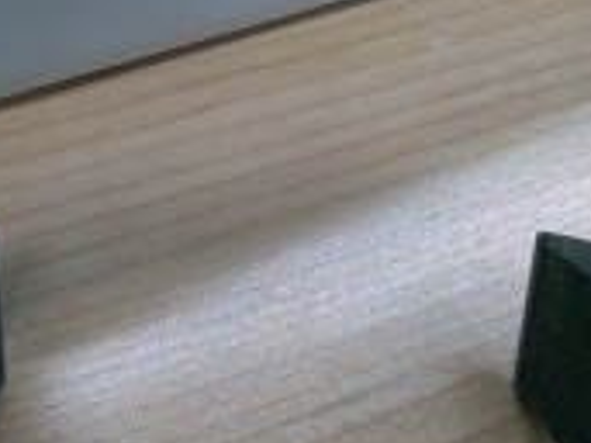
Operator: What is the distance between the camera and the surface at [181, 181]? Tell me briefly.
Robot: The surface at [181, 181] has a depth from the camera of 12.0 centimetres.
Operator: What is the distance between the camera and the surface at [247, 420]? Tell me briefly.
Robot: The surface at [247, 420] has a depth from the camera of 10.2 centimetres.
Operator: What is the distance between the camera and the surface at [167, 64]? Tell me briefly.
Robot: The surface at [167, 64] has a depth from the camera of 13.1 centimetres.
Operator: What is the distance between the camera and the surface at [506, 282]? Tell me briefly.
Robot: The surface at [506, 282] has a depth from the camera of 11.9 centimetres.
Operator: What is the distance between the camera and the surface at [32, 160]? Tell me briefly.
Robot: The surface at [32, 160] has a depth from the camera of 11.8 centimetres.
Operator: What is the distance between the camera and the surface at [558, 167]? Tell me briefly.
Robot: The surface at [558, 167] has a depth from the camera of 13.1 centimetres.
